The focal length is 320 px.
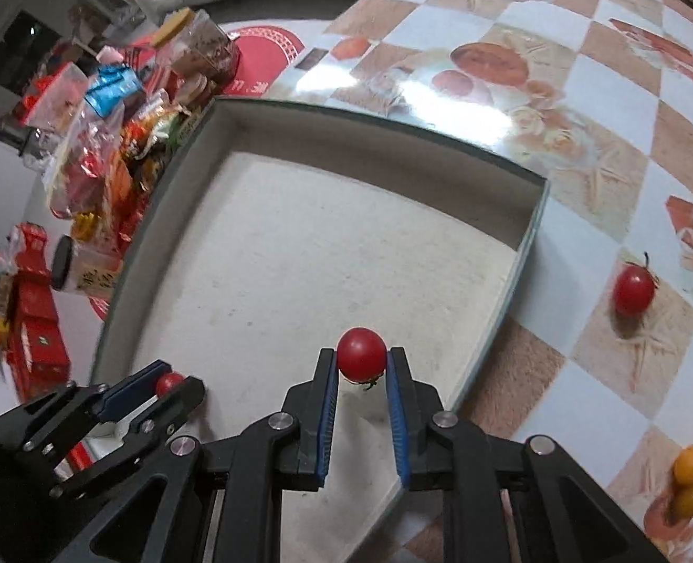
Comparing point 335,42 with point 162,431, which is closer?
point 162,431

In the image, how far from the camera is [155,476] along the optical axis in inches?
2.09

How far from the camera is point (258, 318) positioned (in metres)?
0.17

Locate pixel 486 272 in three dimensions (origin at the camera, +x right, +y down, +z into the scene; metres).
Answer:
(0.064, -0.004, 0.139)

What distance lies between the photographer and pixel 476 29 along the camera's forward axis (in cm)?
16.5

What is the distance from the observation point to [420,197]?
6.11 inches

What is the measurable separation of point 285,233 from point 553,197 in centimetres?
14.5

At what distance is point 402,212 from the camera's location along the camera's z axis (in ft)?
0.52

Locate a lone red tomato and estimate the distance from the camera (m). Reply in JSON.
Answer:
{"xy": [633, 290], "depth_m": 0.097}

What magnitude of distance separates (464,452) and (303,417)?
42 millimetres

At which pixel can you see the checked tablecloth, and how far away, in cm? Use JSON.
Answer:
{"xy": [602, 93], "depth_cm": 12.7}

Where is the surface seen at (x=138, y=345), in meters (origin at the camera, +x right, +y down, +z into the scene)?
(-0.157, 0.048, 0.204)

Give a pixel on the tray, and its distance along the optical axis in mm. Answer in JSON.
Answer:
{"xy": [367, 119], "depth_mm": 143}

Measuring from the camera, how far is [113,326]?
18.0cm

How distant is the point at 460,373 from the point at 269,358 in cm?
9.7

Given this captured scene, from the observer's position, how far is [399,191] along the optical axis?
160 millimetres

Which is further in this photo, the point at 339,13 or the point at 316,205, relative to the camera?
the point at 339,13

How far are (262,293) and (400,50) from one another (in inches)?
7.42

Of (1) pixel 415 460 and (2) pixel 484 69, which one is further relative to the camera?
(2) pixel 484 69

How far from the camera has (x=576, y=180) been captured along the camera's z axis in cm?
12.9
